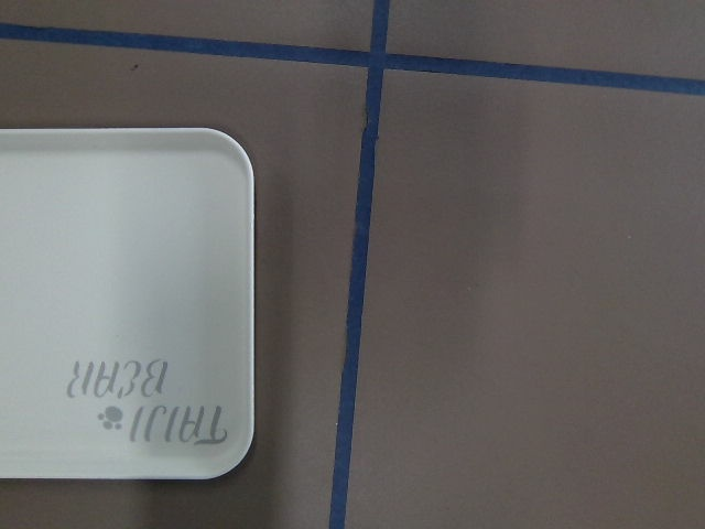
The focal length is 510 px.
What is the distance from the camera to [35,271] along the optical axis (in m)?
0.337

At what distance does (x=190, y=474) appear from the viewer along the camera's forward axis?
33.4cm

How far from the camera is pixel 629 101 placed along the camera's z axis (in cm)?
34.4

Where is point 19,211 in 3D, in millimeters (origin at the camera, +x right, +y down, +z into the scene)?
(-222, -34, 337)

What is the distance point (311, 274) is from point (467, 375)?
125 mm

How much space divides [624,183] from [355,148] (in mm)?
183

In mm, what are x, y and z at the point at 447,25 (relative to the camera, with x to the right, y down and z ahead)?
(63, -160, 343)

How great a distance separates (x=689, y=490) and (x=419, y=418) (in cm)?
19.0

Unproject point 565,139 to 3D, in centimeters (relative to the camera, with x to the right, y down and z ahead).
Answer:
(14.3, -8.3, 34.3)

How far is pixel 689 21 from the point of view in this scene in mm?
345

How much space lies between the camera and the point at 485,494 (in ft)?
1.118

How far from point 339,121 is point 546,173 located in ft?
0.471

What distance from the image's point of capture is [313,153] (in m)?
0.341

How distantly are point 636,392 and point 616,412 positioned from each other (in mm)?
19

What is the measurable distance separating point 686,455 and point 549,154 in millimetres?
224

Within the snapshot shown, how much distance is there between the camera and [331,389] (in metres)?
0.340

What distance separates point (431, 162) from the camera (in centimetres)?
34.2

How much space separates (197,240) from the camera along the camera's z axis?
0.338 m
